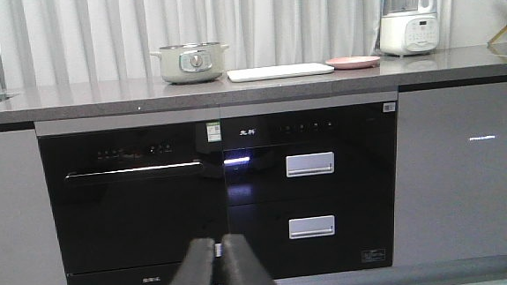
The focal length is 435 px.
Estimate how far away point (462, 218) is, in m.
1.590
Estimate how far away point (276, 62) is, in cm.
201.8
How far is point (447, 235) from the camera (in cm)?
160.9
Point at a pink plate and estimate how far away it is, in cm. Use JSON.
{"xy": [353, 62], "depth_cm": 162.8}
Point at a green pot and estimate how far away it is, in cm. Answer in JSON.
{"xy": [192, 62], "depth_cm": 156.0}
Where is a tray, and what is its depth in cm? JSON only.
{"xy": [281, 72], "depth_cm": 167.7}
